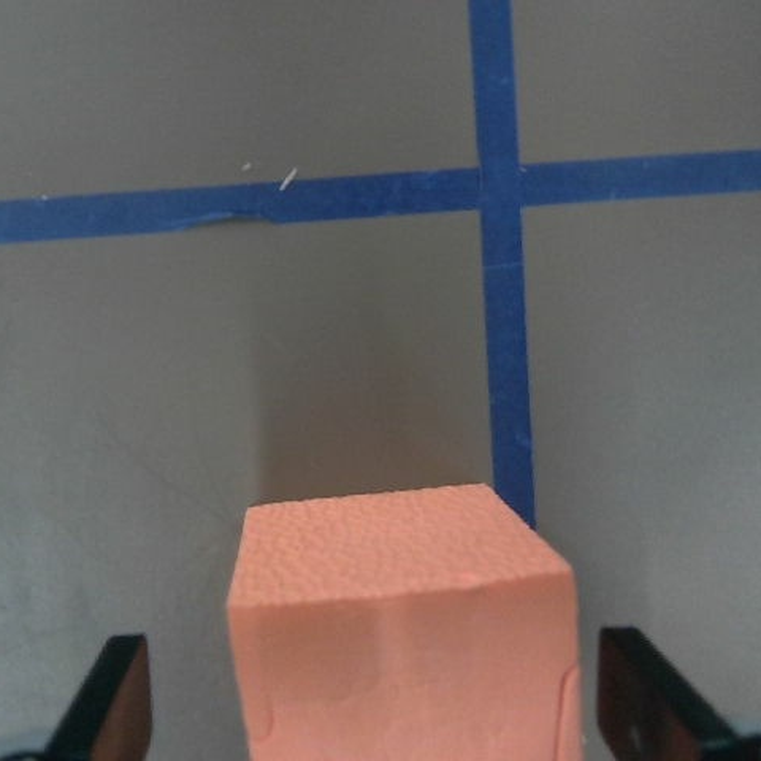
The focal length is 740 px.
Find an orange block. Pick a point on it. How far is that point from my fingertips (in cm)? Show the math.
Where the fingertips would meet: pixel (368, 648), depth ≈ 16.0 cm
Orange block: pixel (403, 627), depth ≈ 12.1 cm
Forward = object depth - fingertip depth = 12.1 - 16.0 = -3.9 cm
Right of the fingertips ≈ 0.3 cm
Down from the fingertips ≈ -1.8 cm
Total distance = √(forward² + right² + down²) = √((-3.9)² + 0.3² + (-1.8)²) = 4.3 cm
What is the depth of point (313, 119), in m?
0.17
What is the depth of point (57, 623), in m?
0.18
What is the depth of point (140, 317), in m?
0.17
